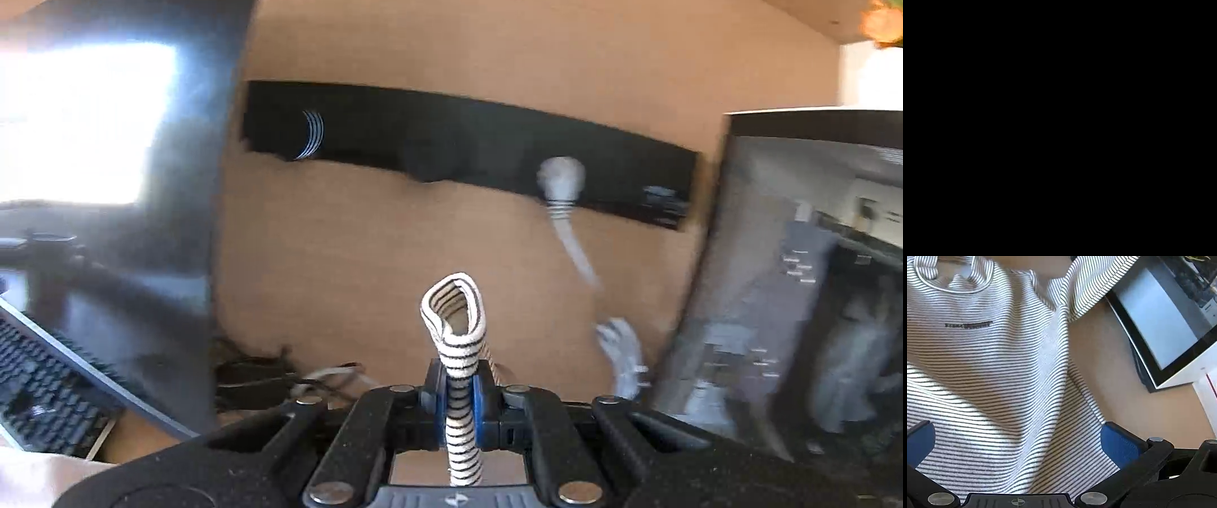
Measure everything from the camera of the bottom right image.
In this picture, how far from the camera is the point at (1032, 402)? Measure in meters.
0.262
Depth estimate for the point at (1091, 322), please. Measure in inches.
16.6
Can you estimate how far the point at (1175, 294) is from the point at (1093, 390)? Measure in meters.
0.202
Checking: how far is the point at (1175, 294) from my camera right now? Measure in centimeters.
36.4
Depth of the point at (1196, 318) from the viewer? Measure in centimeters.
33.8
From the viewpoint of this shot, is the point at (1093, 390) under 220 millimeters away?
no
